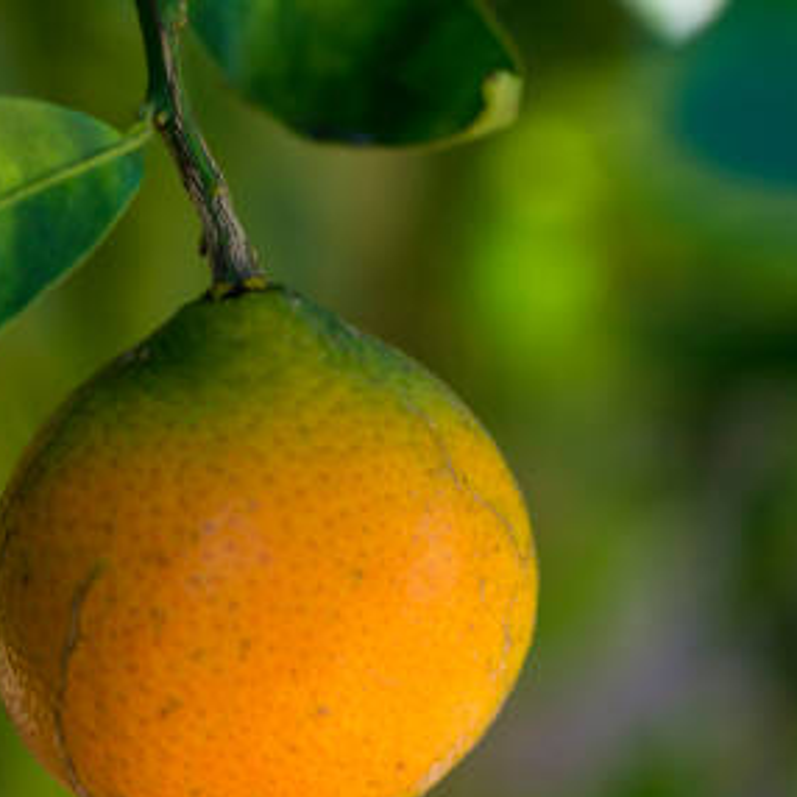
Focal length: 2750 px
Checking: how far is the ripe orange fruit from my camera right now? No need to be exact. 13 inches.
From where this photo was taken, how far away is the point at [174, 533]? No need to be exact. 13 inches.
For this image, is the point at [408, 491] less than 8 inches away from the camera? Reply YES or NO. NO.
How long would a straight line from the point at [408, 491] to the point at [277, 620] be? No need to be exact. 1 inch.
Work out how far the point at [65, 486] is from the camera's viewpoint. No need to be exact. 13 inches.
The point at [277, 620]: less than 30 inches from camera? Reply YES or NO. YES.
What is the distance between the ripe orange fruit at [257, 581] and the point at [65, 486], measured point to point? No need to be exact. 1 inch.
